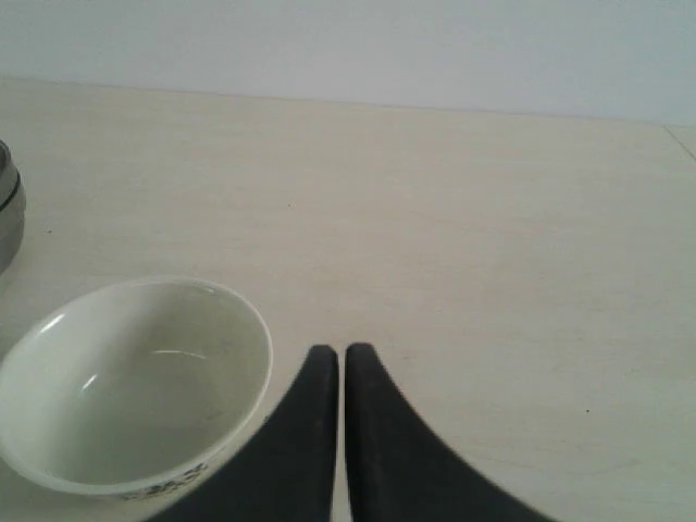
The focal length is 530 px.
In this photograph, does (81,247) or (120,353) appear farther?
(81,247)

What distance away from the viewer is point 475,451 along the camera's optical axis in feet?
0.95

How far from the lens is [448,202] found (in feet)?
1.59

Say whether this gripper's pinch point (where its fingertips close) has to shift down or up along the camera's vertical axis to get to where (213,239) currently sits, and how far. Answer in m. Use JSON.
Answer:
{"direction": "up", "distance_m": 0.032}

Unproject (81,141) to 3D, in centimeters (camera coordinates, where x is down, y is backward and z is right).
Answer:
(-9.7, -53.9, -26.5)

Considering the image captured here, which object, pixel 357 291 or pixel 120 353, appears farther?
pixel 357 291

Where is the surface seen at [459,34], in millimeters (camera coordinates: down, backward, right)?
(-223, -586, 123)

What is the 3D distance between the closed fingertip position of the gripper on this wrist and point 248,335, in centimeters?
17.4

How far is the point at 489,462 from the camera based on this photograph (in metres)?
0.29

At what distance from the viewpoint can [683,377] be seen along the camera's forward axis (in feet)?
1.11

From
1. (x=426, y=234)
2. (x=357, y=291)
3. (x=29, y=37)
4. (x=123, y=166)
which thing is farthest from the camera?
(x=29, y=37)

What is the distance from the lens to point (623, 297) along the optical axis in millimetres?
397

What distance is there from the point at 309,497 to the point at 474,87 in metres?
0.62

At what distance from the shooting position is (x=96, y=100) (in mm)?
615

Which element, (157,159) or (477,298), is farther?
(157,159)

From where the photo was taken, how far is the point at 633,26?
56.9 cm

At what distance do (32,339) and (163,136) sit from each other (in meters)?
0.34

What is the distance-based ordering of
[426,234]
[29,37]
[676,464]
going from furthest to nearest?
[29,37] → [426,234] → [676,464]

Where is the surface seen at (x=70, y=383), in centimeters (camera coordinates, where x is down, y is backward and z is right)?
(7.7, -29.0, -14.8)

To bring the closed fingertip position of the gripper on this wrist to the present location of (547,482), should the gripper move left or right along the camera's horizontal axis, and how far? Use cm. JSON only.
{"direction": "right", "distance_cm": 10.4}

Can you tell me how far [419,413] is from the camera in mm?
308

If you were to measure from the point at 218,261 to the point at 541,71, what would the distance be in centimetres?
42.9

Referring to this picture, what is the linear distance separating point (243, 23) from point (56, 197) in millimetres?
274

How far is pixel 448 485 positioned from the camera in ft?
0.22

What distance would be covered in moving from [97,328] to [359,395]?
0.25m

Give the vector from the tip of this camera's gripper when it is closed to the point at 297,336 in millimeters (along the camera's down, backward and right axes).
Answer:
(31, -229, -32)

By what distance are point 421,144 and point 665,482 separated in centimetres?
38.3
